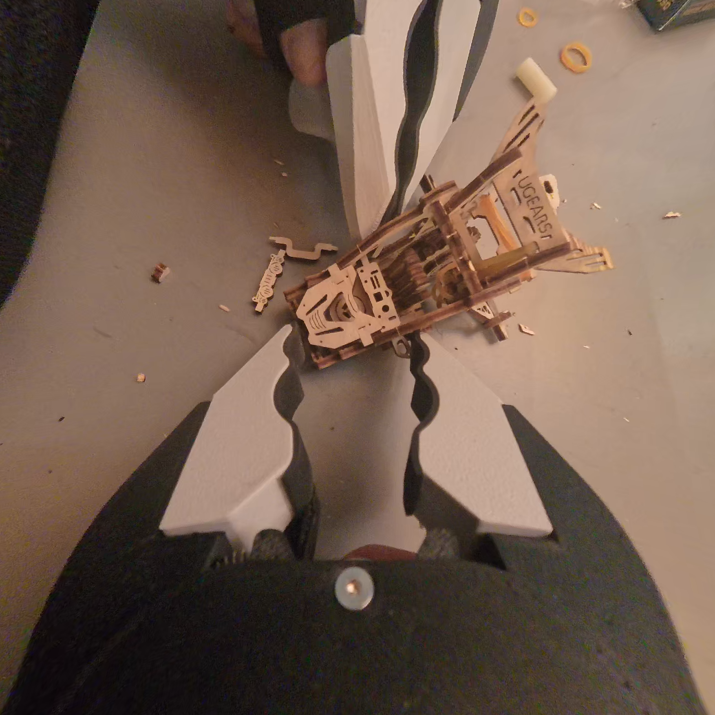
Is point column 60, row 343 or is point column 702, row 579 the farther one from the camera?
point column 702, row 579
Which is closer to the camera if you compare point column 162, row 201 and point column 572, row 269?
point column 572, row 269
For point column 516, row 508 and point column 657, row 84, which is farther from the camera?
point column 657, row 84
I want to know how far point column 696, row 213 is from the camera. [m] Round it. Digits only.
0.21
